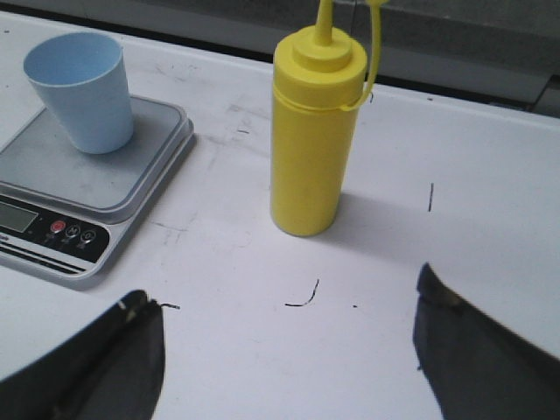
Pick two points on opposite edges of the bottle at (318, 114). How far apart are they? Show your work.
Actual size: about 5.7 cm
Edge pixels: (272, 109), (356, 119)
Size in pixels = sqrt((356 - 272)^2 + (119 - 109)^2) = 85 px
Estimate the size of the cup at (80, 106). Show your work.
Actual size: about 10.0 cm
Edge pixels: (68, 34), (88, 152)
Size in pixels = sqrt((88 - 68)^2 + (152 - 34)^2) = 120 px
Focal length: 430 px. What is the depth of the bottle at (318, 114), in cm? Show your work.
Depth = focal length * actual size / size in pixels = 430 * 5.7 / 85 = 28.8 cm
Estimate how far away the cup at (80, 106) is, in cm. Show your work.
Depth = focal length * actual size / size in pixels = 430 * 10.0 / 120 = 35.8 cm
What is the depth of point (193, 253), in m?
0.376
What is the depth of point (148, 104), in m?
0.443
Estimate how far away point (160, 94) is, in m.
0.516
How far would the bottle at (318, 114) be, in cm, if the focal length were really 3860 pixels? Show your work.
Depth = focal length * actual size / size in pixels = 3860 * 5.7 / 85 = 258.8 cm
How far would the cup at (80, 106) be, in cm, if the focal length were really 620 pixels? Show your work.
Depth = focal length * actual size / size in pixels = 620 * 10.0 / 120 = 51.7 cm
